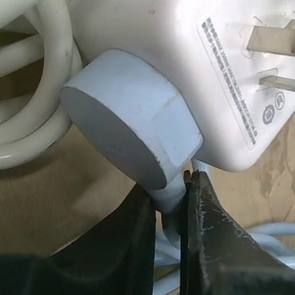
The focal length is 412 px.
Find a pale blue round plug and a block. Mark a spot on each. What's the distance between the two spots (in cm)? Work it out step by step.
Pale blue round plug: at (131, 116), depth: about 9.1 cm
Block: at (217, 21), depth: about 9.2 cm
Gap across the image: about 2.9 cm
Depth gap = 9.2 - 9.1 = 0.1 cm
Straight-line distance = sqrt(gap across the image^2 + depth gap^2) = sqrt(2.9^2 + 0.1^2) = 2.9 cm
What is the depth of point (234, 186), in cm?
23.0
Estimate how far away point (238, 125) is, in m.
0.103
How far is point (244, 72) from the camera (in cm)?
10.1
